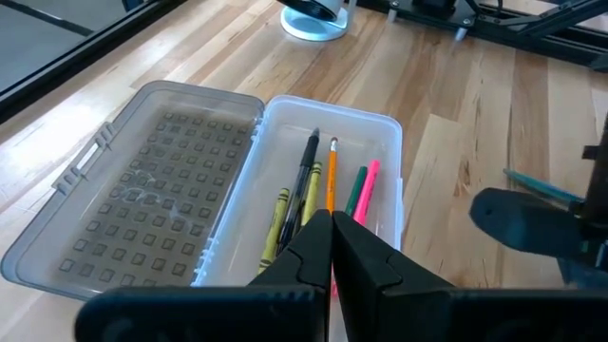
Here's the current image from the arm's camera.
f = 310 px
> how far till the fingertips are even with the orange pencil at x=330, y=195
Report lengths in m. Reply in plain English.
The gripper's remaining advance to be level with the orange pencil at x=330, y=195 is 0.161 m.
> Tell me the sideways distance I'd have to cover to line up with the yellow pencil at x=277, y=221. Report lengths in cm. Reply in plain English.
The horizontal offset in the image from the tool tip to the yellow pencil at x=277, y=221 is 3.5 cm left.
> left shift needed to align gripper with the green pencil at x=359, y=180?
no
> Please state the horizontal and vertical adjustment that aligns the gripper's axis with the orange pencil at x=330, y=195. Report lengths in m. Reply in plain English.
The sideways and vertical offset from the gripper's axis to the orange pencil at x=330, y=195 is 0.011 m right and 0.058 m down.
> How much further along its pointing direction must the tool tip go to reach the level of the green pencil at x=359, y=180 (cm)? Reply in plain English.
Moving straight along its axis, the tool tip reaches the level of the green pencil at x=359, y=180 after 17.5 cm.
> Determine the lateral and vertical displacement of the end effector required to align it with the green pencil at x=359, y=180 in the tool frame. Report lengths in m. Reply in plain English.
Aligning the claw with the green pencil at x=359, y=180 in the gripper's frame takes 0.039 m right and 0.049 m down.
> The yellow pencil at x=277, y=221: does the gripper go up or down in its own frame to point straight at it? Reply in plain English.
In the end effector's frame, the vertical direction toward the yellow pencil at x=277, y=221 is down.
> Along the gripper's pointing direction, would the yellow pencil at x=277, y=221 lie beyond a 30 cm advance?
no
